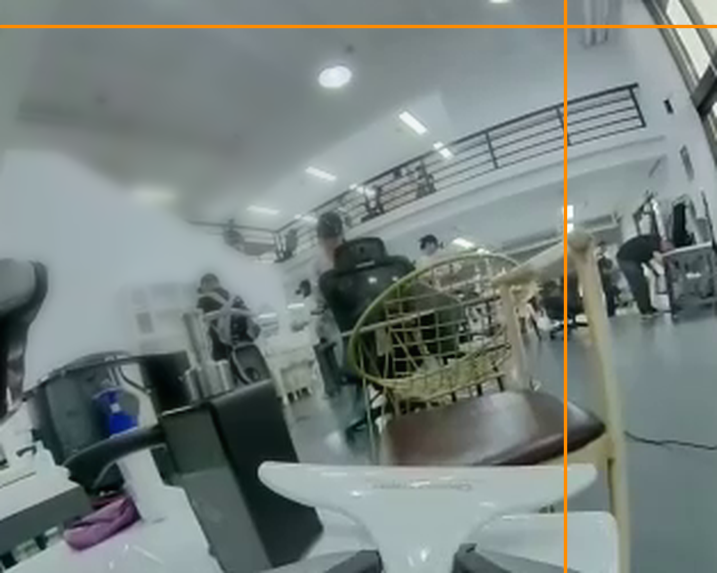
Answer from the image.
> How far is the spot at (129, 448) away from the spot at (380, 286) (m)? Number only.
1.73
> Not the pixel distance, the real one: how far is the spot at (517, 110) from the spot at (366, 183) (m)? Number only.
3.18
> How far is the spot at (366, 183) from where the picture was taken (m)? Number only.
7.21
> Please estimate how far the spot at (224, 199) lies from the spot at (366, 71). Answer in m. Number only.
4.75
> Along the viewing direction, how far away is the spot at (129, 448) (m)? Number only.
0.24
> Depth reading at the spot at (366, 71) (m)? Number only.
6.07
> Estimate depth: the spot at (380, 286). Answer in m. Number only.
1.94
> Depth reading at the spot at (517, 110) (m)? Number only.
5.44
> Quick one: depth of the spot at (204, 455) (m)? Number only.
0.21
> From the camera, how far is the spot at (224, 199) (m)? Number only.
8.92
